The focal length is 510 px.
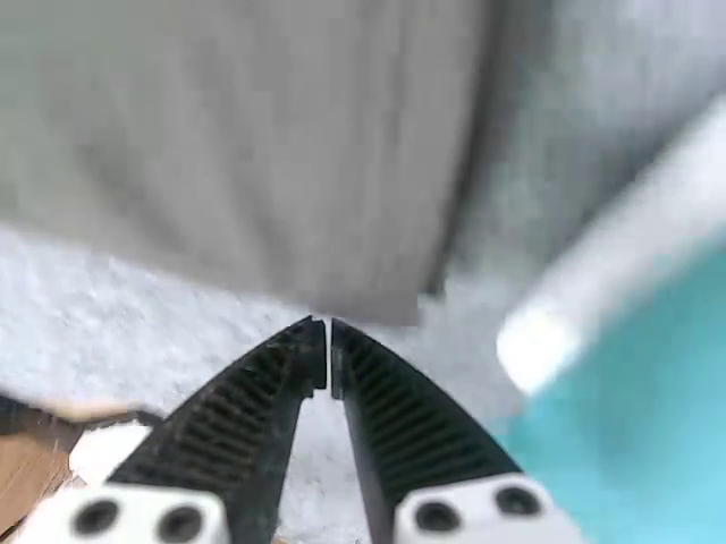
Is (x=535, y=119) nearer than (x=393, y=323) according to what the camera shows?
Yes

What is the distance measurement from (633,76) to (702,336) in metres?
0.05

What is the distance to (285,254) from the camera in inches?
5.83

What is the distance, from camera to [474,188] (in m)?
0.12

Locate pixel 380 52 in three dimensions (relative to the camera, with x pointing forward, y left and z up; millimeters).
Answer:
(103, -5, 43)

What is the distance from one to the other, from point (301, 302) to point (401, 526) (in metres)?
0.09

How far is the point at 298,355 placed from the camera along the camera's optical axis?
118 millimetres

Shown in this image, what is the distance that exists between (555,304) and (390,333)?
0.184ft

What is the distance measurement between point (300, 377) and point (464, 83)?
73 mm

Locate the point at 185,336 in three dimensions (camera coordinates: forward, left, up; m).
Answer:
(0.190, 0.063, -0.026)

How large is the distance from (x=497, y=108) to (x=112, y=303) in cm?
14.8

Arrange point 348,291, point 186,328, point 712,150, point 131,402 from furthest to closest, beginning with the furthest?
point 131,402
point 186,328
point 348,291
point 712,150

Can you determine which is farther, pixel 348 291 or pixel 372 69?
pixel 348 291

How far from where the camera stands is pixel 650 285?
10.3 cm

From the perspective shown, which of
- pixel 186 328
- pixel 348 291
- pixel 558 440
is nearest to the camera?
pixel 558 440

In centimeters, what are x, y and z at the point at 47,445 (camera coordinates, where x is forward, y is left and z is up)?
(29.8, 17.9, -10.4)

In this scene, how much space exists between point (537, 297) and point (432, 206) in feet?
0.11

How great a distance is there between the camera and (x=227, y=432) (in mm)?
92

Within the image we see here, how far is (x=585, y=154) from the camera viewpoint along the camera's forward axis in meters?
0.11

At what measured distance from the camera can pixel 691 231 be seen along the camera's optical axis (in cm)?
9.6

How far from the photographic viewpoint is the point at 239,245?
149 mm

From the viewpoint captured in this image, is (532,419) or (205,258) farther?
(205,258)

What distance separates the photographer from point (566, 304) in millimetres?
116
